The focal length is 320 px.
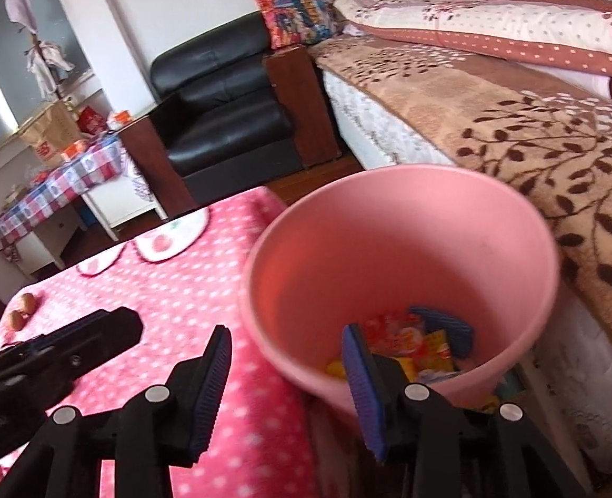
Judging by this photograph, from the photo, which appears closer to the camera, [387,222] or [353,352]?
[353,352]

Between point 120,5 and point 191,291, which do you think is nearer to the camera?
point 191,291

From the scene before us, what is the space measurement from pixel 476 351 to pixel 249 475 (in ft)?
0.975

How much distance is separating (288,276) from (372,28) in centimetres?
118.8

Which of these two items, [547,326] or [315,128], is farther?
[315,128]

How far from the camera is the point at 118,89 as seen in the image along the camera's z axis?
1589 mm

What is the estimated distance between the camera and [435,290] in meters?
0.348

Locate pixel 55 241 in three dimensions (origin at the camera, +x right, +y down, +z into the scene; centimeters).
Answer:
(-160.9, -5.5, 163.7)

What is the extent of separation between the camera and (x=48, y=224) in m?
1.595

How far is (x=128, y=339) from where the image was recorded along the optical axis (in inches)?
4.88

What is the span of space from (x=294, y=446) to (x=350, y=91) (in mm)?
890

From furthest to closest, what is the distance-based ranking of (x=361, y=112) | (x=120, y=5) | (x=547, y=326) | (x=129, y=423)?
(x=120, y=5)
(x=361, y=112)
(x=547, y=326)
(x=129, y=423)

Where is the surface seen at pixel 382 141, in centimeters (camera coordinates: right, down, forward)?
(18.7, -25.8, 73.8)

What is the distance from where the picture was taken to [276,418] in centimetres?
18.1

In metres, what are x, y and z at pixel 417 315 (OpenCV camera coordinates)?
(0.135, 0.080, 0.370)

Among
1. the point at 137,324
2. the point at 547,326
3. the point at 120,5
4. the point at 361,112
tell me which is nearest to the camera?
the point at 137,324

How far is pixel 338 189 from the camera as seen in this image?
296mm

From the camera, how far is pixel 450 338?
0.348 m

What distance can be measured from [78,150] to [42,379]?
1.869 m

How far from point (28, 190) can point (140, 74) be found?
0.992 meters

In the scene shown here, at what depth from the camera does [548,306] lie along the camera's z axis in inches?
5.38

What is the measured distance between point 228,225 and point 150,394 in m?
0.290

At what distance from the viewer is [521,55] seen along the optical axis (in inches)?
16.14
